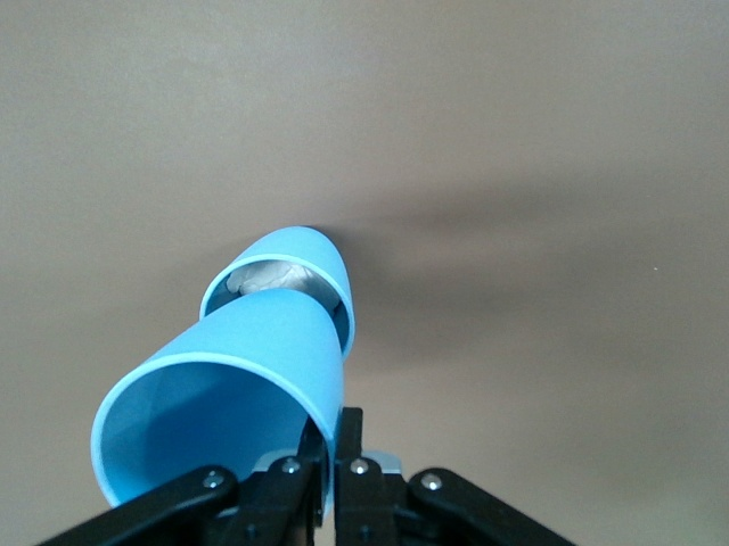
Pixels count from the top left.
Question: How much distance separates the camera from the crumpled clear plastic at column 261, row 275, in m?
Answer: Looks like 0.247 m.

